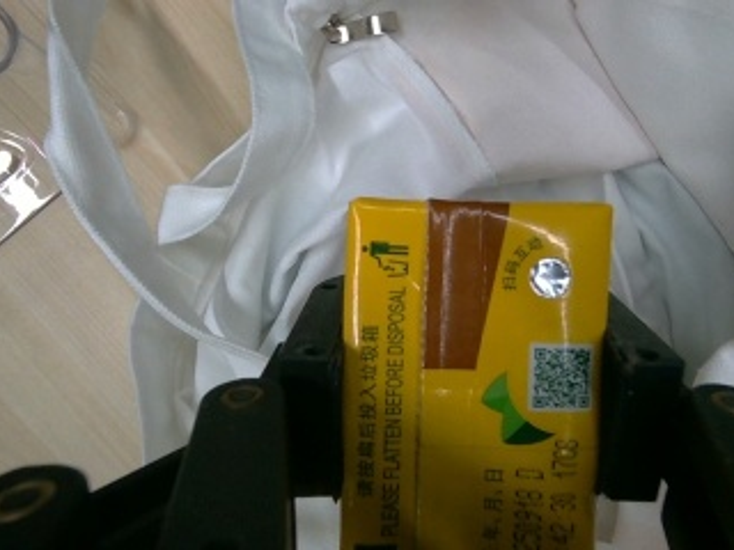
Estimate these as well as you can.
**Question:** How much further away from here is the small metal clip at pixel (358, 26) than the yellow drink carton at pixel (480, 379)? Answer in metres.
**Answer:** 0.140 meters

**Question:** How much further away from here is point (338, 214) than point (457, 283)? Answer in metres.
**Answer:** 0.113 meters

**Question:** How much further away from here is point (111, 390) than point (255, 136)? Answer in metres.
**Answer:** 0.063 meters

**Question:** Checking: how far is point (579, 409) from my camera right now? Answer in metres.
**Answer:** 0.073 meters

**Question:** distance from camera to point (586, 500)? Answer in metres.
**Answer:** 0.072 meters

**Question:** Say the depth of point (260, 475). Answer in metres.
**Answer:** 0.054 meters

